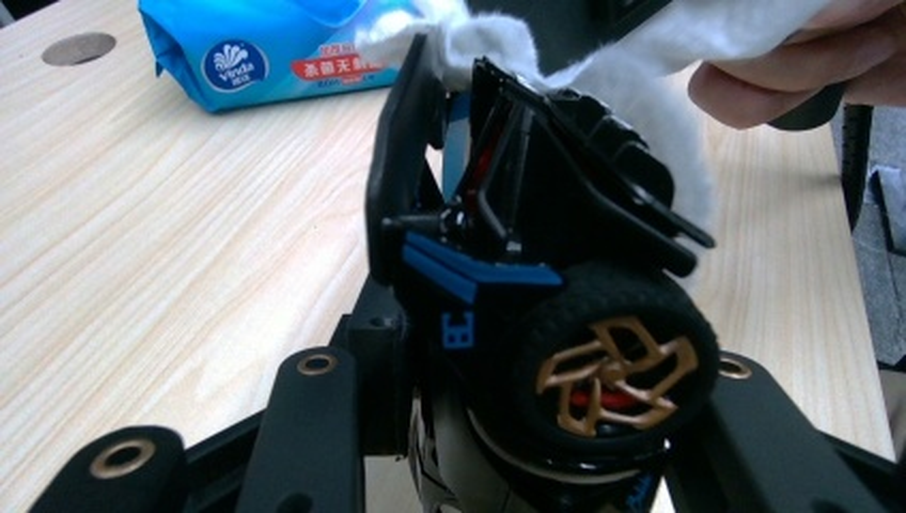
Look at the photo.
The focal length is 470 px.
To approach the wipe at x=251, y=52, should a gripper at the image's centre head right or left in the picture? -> Left.
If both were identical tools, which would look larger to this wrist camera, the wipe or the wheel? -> The wheel.
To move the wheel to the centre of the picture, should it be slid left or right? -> Left.
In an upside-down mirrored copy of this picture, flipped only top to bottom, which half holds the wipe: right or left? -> Left.
